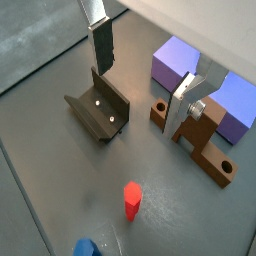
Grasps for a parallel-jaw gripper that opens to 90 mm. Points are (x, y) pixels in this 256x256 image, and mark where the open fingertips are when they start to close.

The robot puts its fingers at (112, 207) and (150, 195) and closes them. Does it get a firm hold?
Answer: Yes

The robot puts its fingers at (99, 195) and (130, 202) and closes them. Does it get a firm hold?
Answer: No

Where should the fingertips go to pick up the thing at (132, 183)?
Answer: [[116, 198], [147, 205]]

